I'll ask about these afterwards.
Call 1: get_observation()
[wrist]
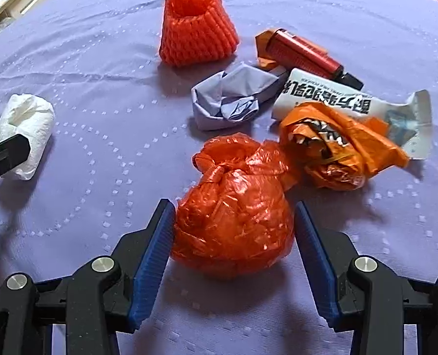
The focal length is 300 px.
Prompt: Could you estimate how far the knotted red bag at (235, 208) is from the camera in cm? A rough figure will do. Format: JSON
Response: {"value_cm": 12}

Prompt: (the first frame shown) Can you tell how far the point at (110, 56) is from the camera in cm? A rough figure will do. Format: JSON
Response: {"value_cm": 27}

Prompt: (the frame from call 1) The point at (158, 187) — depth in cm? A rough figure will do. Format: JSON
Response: {"value_cm": 17}

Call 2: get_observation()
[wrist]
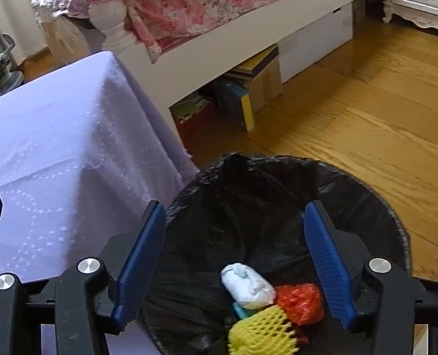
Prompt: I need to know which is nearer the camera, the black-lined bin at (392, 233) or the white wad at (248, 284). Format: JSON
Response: {"value": "black-lined bin"}

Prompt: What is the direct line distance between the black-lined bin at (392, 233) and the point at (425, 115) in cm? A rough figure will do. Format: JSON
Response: {"value_cm": 96}

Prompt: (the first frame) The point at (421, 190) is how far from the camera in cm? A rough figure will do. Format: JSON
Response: {"value_cm": 14}

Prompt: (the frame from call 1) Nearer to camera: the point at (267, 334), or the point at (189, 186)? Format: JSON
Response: {"value": "point at (267, 334)"}

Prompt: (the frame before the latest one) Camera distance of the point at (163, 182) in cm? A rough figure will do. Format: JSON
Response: {"value_cm": 17}

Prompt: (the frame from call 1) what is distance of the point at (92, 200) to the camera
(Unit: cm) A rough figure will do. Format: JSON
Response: {"value_cm": 17}

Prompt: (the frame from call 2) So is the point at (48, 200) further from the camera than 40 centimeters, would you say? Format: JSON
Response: {"value": false}

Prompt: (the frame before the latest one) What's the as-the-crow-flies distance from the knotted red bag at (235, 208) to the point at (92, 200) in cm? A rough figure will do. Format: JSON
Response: {"value_cm": 10}

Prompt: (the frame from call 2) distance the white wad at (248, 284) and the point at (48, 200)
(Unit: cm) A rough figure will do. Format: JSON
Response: {"value_cm": 23}

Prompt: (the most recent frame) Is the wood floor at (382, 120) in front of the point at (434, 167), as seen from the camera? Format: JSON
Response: {"value": false}

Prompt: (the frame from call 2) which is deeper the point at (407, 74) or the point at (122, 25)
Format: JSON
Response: {"value": "point at (407, 74)"}

